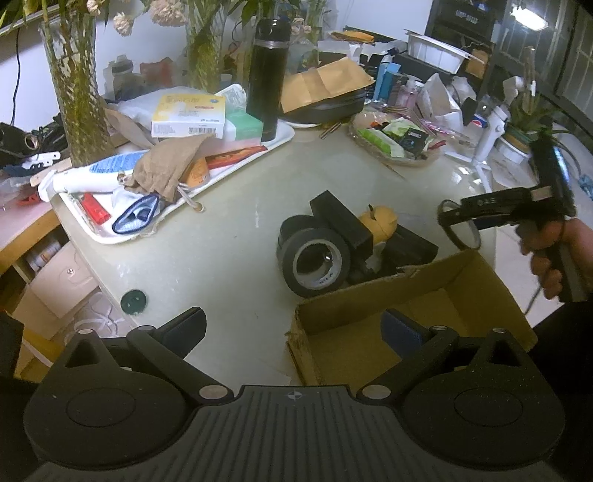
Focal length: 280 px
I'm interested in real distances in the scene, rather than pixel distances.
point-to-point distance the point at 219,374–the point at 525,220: 0.369 m
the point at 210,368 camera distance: 0.232 m
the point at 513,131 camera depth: 1.179 m
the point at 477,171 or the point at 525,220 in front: the point at 525,220
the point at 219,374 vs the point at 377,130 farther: the point at 377,130
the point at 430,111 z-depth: 0.686 m
